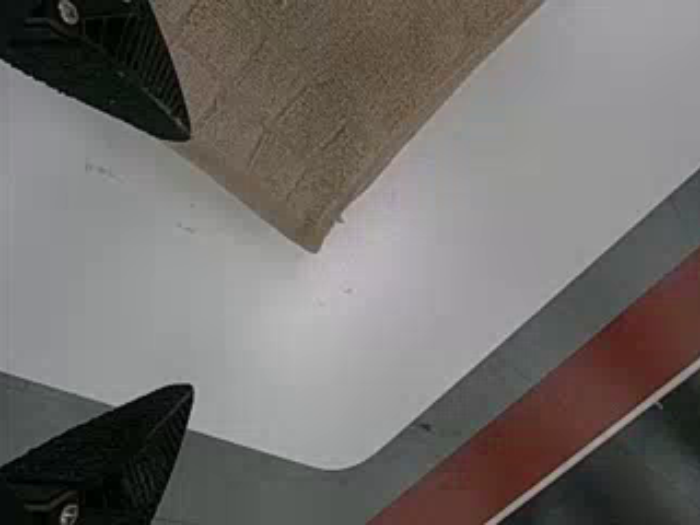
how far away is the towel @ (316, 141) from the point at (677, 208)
Roughly 1842 mm in a straight line.
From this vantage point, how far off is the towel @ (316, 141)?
Roughly 247 mm from the viewpoint.
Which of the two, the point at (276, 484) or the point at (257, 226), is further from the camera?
The point at (276, 484), by depth.
